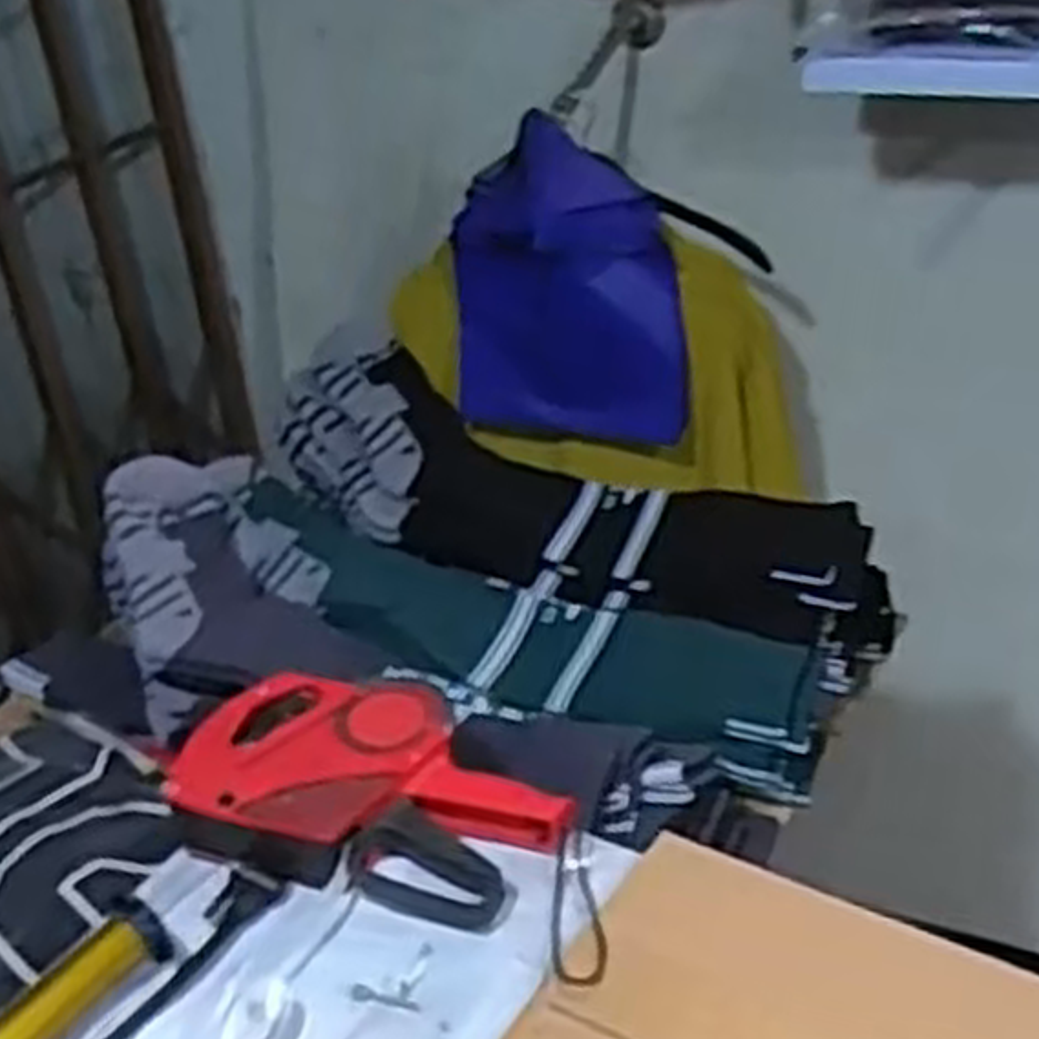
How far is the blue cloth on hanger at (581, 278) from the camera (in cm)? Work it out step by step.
Opposite edges: (542, 112), (544, 436)
Physical size ≈ 33.5 cm
Apparent size = √((544 − 542)² + (436 − 112)²) = 324 px
Focal length ≈ 1460 px
Distance from the camera = focal length × physical size / apparent size = 1460 × 33.5 / 324 = 151.0 cm
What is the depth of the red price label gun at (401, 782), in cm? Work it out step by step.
Opposite edges: (188, 734), (566, 841)
Physical size ≈ 22.4 cm
Apparent size = √((566 − 188)² + (841 − 734)²) = 393 px
Distance from the camera = focal length × physical size / apparent size = 1460 × 22.4 / 393 = 83.2 cm
